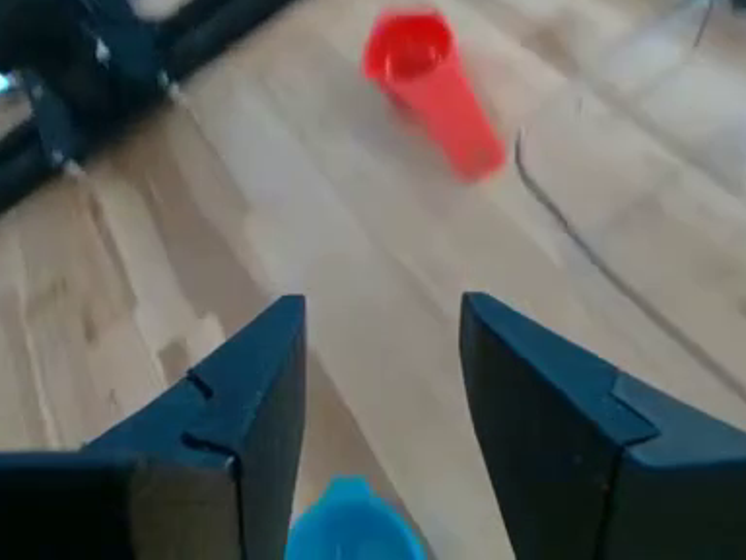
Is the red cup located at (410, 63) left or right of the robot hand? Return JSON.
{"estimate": "right"}
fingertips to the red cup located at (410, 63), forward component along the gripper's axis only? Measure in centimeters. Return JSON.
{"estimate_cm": 35.2}
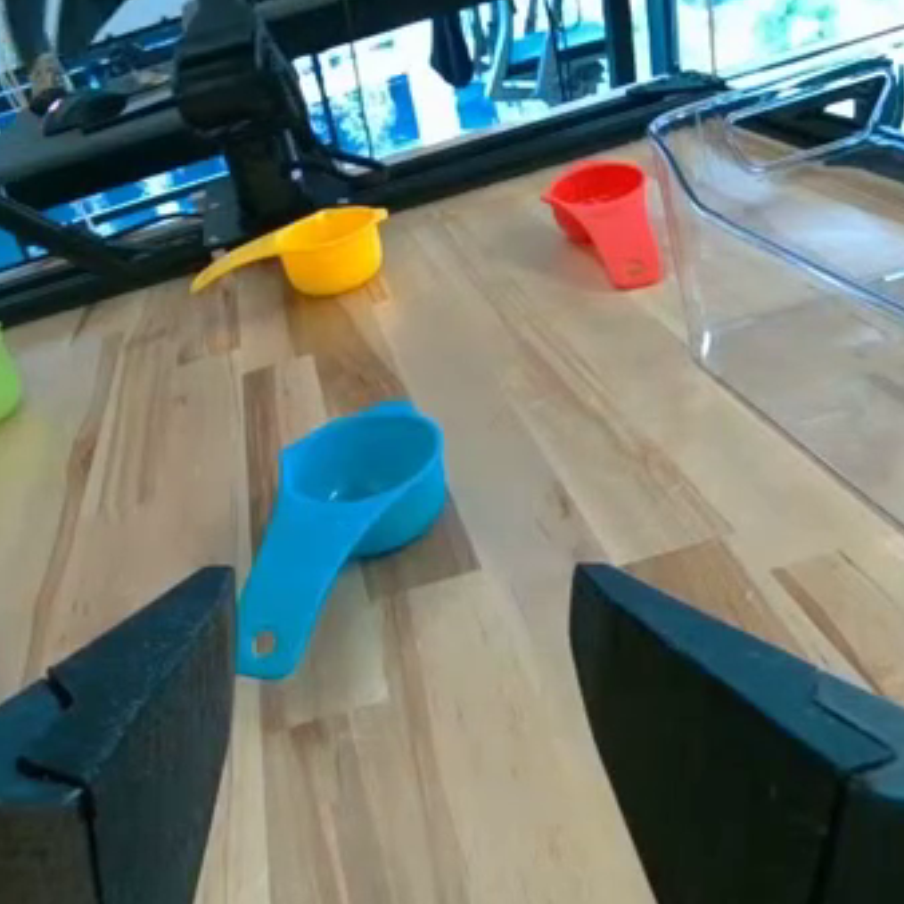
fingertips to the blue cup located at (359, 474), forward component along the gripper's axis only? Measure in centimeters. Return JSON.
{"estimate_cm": 25.2}
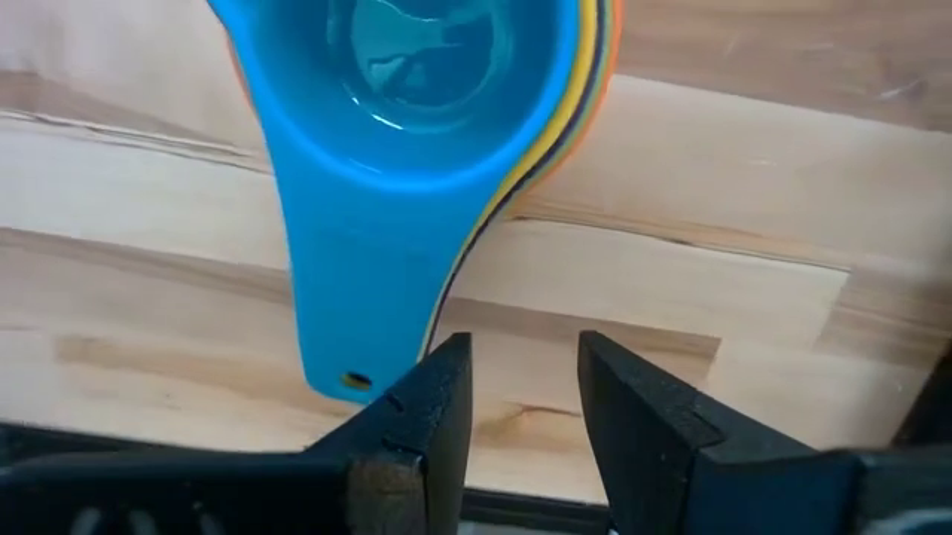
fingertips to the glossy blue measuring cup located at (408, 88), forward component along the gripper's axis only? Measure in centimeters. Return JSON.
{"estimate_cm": 5.3}
